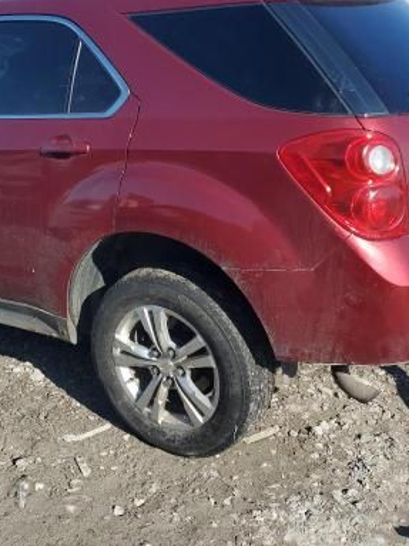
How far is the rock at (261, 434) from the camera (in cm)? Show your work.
Endpoints: (243, 442), (279, 428)
Real size ≈ 17.3 cm
Apparent size = sqrt((279 - 243)^2 + (442 - 428)^2) = 39 px
Focal length ≈ 720 px
Distance = focal length * real size / apparent size = 720 * 17.3 / 39 = 319.4 cm
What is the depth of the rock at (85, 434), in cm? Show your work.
Endpoints: (63, 441), (113, 426)
Real size ≈ 23.4 cm
Apparent size = sqrt((113 - 63)^2 + (441 - 426)^2) = 52 px
Distance = focal length * real size / apparent size = 720 * 23.4 / 52 = 324.0 cm
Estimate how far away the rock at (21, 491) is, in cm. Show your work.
Endpoints: (25, 474), (19, 508)
Real size ≈ 13.6 cm
Apparent size = sqrt((25 - 19)^2 + (508 - 474)^2) = 35 px
Distance = focal length * real size / apparent size = 720 * 13.6 / 35 = 279.8 cm
